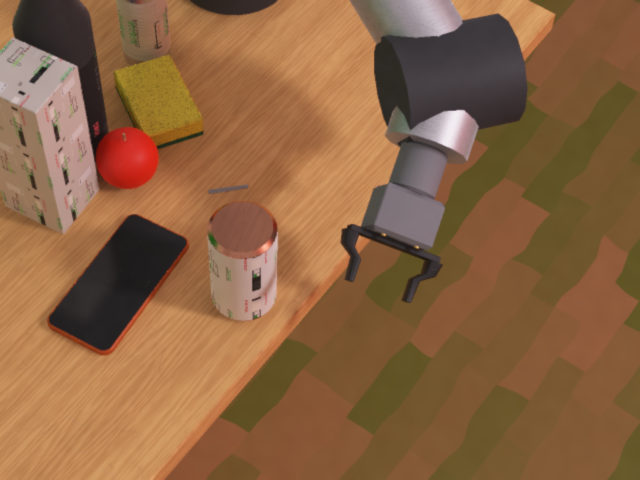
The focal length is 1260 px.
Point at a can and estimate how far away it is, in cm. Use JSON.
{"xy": [243, 260], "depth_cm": 117.0}
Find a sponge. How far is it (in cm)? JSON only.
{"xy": [159, 101], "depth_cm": 138.7}
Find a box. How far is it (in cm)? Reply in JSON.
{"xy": [43, 137], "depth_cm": 118.7}
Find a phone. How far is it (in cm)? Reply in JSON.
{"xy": [118, 284], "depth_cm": 127.5}
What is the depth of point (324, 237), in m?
1.327
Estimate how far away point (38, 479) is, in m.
1.163
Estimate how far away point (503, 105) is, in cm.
117.1
